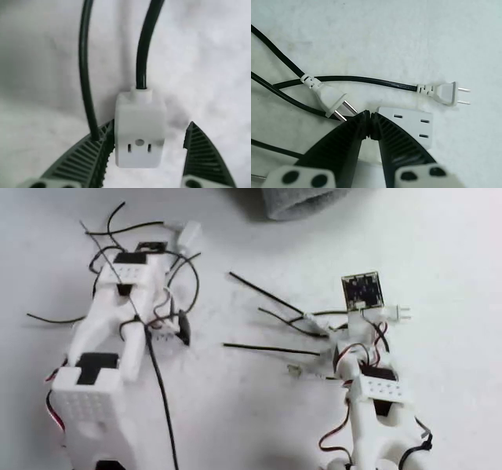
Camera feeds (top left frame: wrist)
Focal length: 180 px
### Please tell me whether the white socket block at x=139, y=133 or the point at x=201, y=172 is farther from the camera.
white socket block at x=139, y=133

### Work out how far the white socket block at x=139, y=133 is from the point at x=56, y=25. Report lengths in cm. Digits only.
7.5

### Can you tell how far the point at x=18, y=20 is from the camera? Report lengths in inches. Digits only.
3.6

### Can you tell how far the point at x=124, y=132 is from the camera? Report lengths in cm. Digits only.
10.4

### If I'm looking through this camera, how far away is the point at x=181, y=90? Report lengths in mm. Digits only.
113

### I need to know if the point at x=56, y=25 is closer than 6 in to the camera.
Yes.

